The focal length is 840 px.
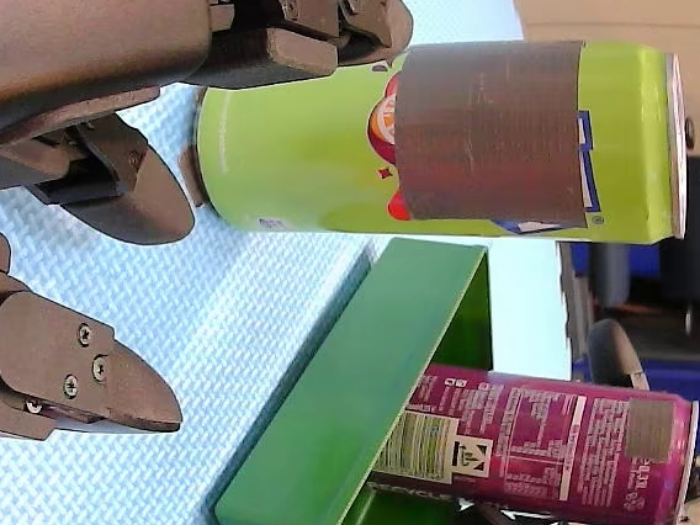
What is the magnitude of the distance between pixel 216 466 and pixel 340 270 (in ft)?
0.346

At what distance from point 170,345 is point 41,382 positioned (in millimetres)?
134

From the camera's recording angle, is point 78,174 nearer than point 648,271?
Yes

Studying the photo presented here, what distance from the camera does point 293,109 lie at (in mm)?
225

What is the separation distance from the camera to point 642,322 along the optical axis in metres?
2.791

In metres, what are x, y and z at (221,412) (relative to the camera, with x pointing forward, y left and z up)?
(0.260, 0.041, -0.047)

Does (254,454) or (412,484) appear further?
(412,484)

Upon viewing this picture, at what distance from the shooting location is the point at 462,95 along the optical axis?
0.204 m

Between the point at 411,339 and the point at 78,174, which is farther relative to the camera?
the point at 411,339

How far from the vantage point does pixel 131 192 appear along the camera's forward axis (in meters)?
0.147

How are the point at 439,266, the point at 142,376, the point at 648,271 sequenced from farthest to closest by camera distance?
the point at 648,271 → the point at 439,266 → the point at 142,376

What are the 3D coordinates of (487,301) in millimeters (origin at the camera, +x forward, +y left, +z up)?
(354, -59, -16)

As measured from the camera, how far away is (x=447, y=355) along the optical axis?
1.257 ft

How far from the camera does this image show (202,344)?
0.251 meters

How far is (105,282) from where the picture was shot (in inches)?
8.32

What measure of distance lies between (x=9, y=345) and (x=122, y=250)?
122mm

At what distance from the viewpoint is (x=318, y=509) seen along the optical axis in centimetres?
23.7

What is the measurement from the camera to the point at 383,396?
0.897 feet

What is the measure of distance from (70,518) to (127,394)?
0.091 metres

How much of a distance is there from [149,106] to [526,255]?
1.459 ft

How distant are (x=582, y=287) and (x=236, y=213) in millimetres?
2643

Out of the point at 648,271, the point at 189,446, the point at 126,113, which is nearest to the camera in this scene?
the point at 126,113

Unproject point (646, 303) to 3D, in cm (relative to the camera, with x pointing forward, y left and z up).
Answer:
(272.5, -104.6, -13.0)
